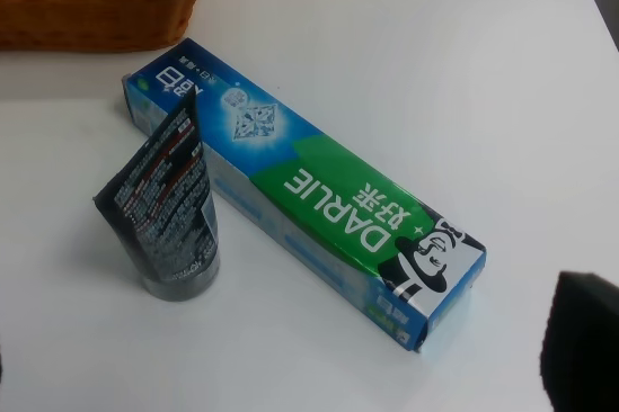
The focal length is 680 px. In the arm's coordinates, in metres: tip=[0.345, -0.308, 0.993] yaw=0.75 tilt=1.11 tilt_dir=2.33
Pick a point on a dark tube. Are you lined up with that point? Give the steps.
Dark tube: pixel (168, 209)
Spot straight below the gripper: below the image
Gap right in the image ≈ -0.043 m
Gap up in the image ≈ 0.140 m
Image right, in the arm's axes = (cos(yaw), sin(yaw)) = (cos(0.75), sin(0.75)) = (0.732, 0.682)
Image up, in the arm's axes = (-sin(yaw), cos(yaw)) = (-0.682, 0.732)
Move = gap right × image right + gap up × image up = -0.043 × (0.732, 0.682) + 0.140 × (-0.682, 0.732) = (-0.127, 0.073) m
Goal = tip + move = (0.345, -0.308) + (-0.127, 0.073) = (0.218, -0.235) m
Distance to move = √((-0.127)² + 0.073²) = 0.146 m
Lined up (within 0.02 m)? 0.146 ≥ 0.02, so no
